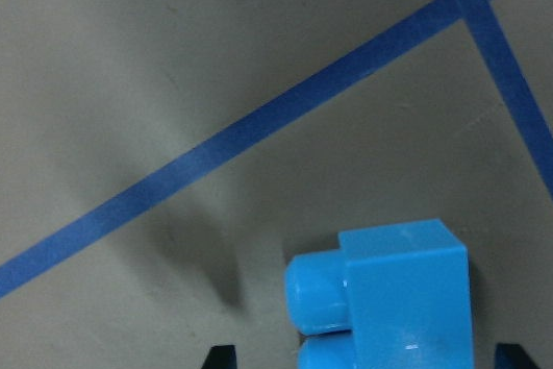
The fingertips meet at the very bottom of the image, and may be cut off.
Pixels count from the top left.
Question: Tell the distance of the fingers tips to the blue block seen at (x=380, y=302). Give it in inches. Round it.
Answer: Something like 1 inch.

